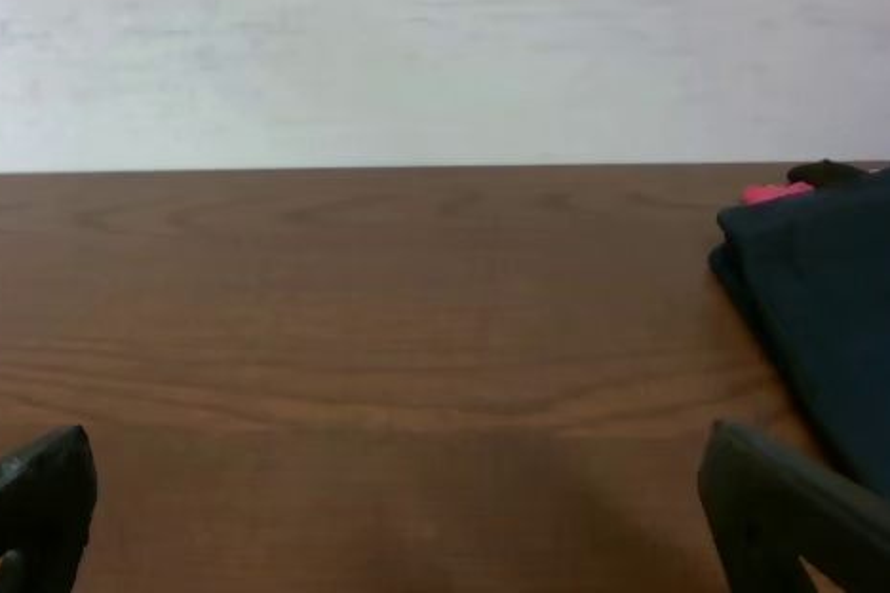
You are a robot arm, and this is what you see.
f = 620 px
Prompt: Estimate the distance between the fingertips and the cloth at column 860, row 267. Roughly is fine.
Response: Roughly 36cm.

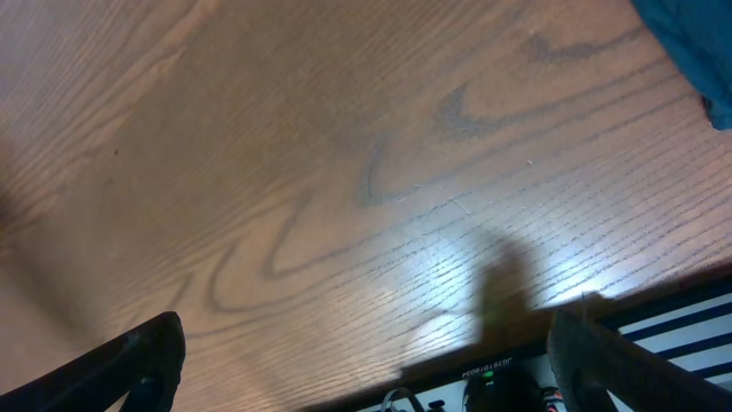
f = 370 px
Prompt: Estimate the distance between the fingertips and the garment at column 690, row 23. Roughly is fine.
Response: Roughly 27cm.

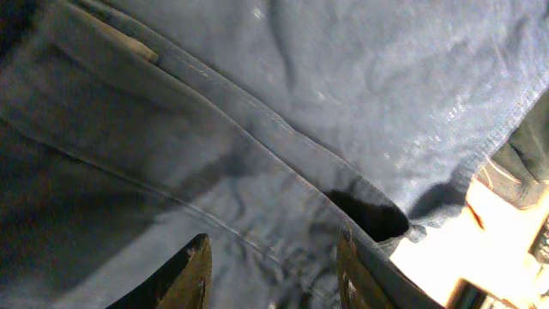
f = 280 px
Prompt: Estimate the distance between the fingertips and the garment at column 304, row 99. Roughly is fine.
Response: Roughly 9cm.

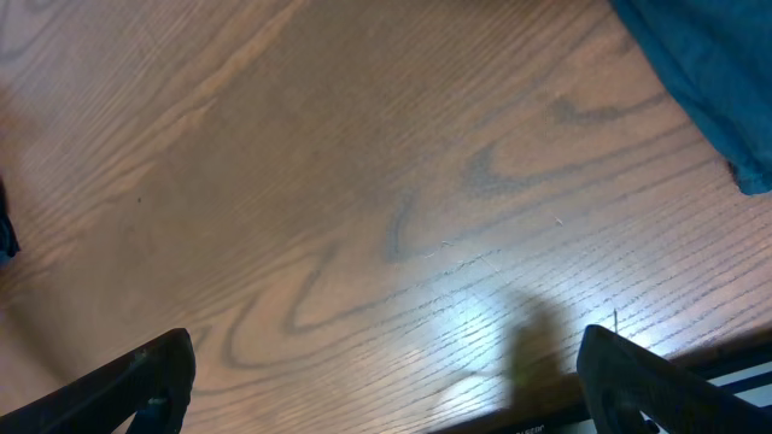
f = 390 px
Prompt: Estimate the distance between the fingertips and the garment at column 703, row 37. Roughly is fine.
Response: Roughly 27cm.

